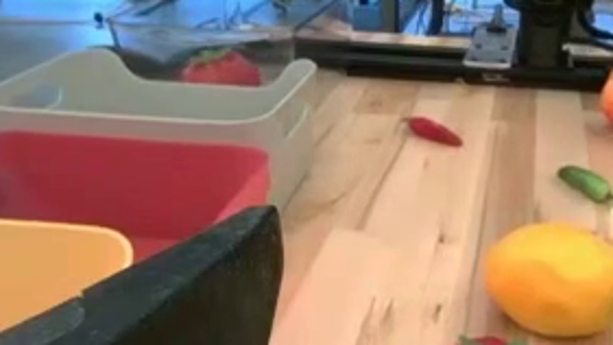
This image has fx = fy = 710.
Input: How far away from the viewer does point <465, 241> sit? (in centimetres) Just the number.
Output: 45.0
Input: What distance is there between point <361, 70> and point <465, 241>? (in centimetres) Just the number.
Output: 35.8
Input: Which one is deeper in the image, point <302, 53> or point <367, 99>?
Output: point <367, 99>
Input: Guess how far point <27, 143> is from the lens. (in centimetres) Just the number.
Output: 46.8
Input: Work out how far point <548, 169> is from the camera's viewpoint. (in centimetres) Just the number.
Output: 54.0
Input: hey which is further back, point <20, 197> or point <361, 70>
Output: point <361, 70>
